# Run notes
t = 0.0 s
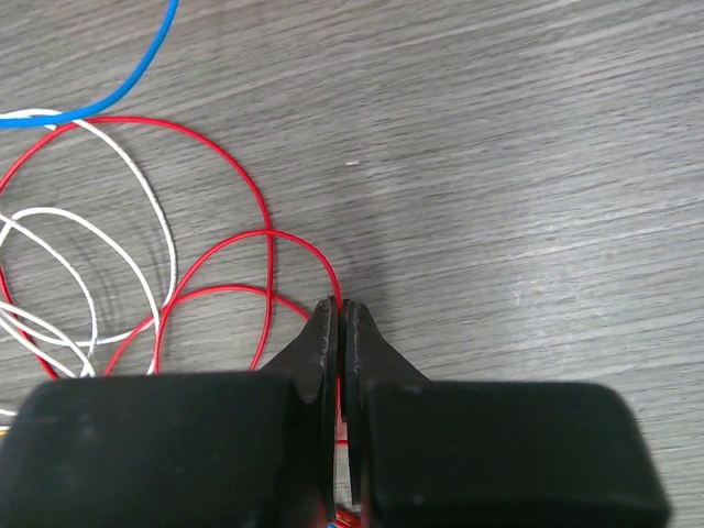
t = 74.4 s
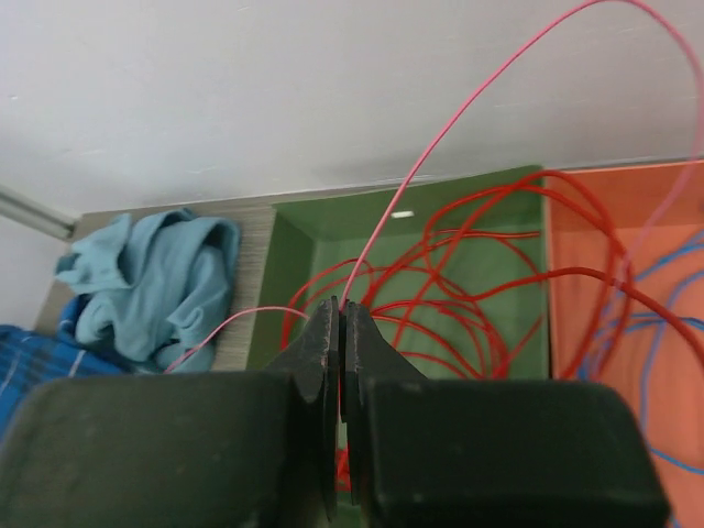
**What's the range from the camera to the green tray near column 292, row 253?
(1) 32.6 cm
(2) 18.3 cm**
(1)

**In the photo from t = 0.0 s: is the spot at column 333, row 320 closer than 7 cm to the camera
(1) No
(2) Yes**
(1)

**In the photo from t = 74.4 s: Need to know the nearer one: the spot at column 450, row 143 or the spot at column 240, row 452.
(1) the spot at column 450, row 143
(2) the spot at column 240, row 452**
(2)

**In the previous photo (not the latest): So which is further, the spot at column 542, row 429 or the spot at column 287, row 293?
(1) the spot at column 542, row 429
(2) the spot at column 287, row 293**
(2)

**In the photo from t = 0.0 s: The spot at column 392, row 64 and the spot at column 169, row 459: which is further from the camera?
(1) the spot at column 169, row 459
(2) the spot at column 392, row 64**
(2)

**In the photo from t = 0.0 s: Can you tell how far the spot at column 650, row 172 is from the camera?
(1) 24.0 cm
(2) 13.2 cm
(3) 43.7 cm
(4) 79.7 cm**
(2)

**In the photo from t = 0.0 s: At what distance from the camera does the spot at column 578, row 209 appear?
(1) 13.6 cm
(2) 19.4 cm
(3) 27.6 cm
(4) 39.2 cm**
(1)

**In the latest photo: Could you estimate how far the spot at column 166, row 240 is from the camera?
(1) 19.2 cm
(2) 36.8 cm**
(2)

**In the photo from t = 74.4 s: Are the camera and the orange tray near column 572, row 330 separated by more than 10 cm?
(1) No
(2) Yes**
(2)

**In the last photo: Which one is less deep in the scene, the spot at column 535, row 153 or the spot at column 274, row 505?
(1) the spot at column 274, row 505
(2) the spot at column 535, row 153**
(1)

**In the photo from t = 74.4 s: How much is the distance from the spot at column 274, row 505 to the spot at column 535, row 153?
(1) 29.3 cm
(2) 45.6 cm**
(1)

